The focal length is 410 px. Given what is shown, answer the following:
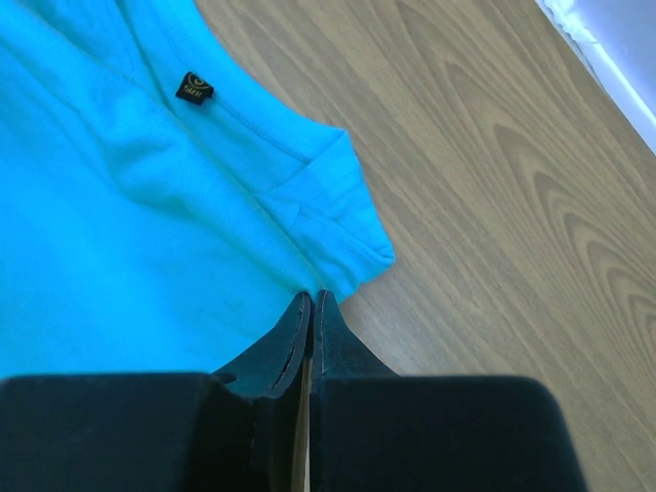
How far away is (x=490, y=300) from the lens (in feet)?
0.749

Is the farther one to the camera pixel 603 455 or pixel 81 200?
pixel 603 455

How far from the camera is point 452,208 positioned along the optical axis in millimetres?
228

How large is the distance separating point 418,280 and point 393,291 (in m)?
0.016

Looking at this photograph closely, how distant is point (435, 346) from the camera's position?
8.91 inches

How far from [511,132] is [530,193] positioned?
36 mm

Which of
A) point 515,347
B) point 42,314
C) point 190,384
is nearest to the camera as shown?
point 190,384

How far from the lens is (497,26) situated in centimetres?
23.1

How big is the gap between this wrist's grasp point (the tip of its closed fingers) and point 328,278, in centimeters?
6.6

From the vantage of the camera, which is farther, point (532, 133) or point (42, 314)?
point (532, 133)

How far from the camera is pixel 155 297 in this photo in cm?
19.5

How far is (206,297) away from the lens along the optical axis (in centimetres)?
19.8

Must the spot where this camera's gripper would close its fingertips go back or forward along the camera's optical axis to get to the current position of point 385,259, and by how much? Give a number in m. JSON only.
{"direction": "forward", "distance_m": 0.069}

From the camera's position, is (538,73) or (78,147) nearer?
(78,147)

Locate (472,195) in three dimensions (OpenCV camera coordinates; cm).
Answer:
(8.0, -3.0, 22.9)

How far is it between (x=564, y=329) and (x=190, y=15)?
27.3cm

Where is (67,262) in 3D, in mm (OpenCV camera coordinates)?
(-126, 7, 193)

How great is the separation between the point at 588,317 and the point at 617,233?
52 mm

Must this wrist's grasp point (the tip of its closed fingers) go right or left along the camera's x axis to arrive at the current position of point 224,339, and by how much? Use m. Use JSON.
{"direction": "left", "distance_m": 0.046}

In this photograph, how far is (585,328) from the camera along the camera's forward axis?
231mm

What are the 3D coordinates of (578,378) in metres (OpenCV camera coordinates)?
(0.143, 0.075, 0.231)

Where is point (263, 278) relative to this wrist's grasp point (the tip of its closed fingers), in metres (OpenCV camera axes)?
(-0.027, -0.005, 0.049)

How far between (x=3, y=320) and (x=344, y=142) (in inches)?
7.38

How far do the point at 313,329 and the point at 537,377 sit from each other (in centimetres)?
18.1

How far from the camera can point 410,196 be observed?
22.7cm

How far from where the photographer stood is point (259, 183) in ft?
0.723

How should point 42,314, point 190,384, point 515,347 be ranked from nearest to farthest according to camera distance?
point 190,384, point 42,314, point 515,347
